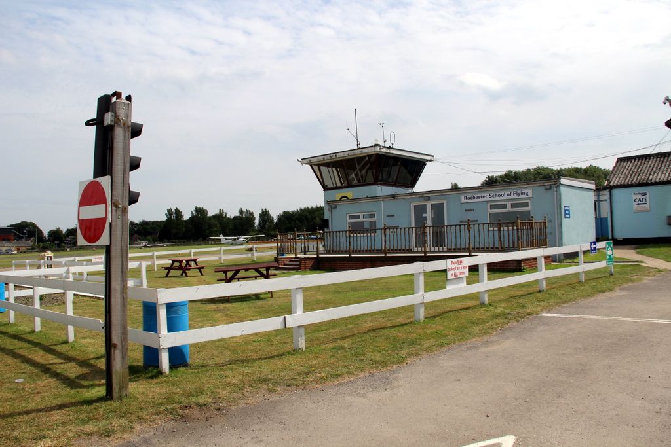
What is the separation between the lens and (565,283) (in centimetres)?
1373

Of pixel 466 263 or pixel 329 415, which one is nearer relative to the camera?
pixel 329 415

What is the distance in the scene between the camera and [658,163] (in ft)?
104

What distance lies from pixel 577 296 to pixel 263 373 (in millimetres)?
8080

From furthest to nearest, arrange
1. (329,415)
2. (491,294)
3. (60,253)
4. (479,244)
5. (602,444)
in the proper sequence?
1. (60,253)
2. (479,244)
3. (491,294)
4. (329,415)
5. (602,444)

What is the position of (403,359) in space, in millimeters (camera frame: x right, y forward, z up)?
(874, 6781, -1739)

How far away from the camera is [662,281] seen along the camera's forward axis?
13.8 meters

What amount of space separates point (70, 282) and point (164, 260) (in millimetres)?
27707

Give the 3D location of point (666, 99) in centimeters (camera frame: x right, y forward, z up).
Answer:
(1335, 2142, 499)

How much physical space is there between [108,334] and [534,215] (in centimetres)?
1789

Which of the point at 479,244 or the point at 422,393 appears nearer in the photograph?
the point at 422,393

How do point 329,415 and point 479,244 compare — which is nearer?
point 329,415

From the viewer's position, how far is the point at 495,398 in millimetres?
5195

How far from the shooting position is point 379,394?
5430 millimetres

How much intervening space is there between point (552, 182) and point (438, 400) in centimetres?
1632

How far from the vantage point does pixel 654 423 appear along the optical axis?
437cm

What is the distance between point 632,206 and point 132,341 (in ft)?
102

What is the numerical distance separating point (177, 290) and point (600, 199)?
105 ft

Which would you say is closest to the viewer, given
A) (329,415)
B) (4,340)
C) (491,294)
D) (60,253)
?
(329,415)

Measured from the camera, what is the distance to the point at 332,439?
431 centimetres

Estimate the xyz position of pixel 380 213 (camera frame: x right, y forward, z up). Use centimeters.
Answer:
(206, 2444, 45)

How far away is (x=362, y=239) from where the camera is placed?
23.9 m

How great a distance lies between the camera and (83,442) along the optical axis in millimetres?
4316
